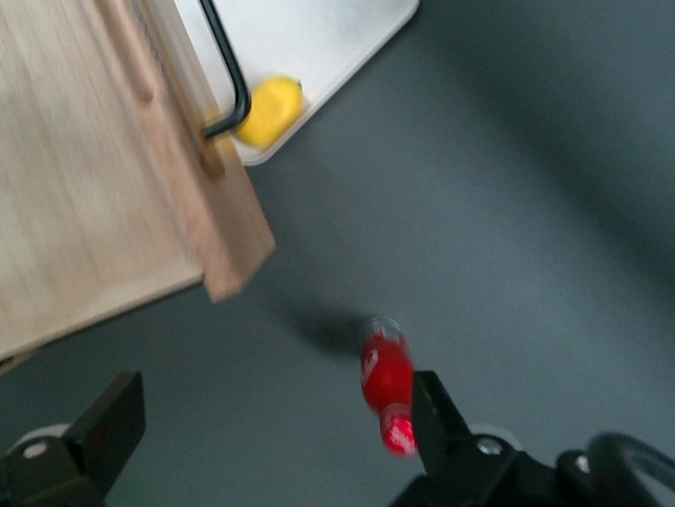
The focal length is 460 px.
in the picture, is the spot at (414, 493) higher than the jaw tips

no

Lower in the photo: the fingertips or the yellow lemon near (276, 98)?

the fingertips

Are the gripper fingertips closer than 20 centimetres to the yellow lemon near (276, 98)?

no

